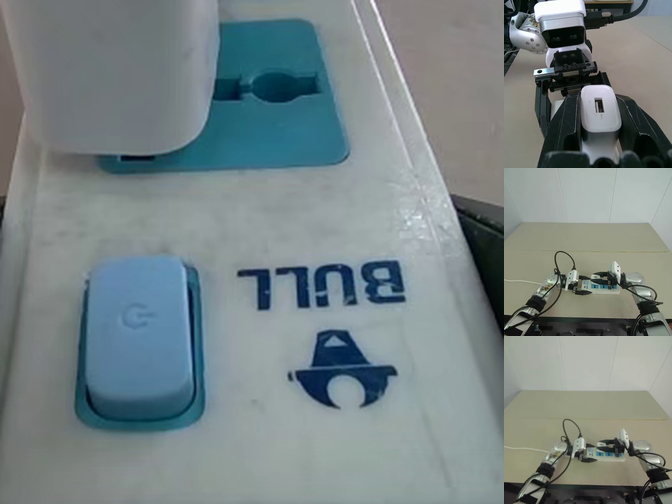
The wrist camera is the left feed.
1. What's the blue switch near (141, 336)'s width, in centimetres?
Something like 1.1 centimetres.
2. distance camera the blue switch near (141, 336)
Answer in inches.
About 2.9 inches.
